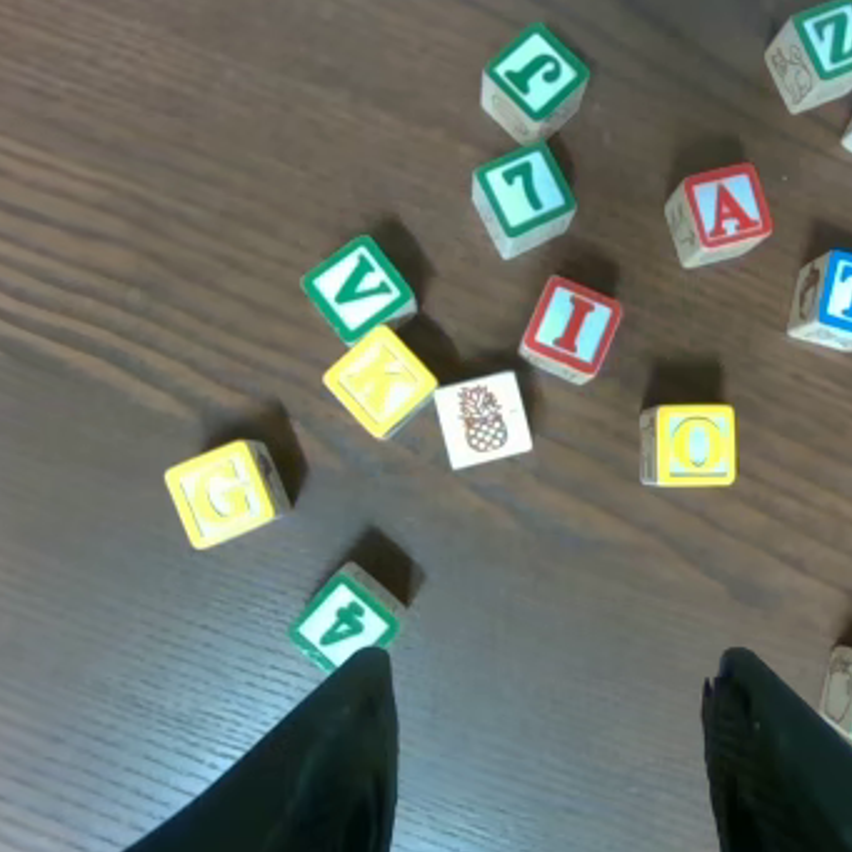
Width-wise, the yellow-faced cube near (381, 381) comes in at 2.9 cm.
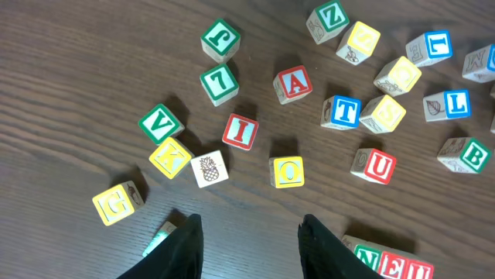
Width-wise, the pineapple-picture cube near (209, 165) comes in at 3.1 cm.
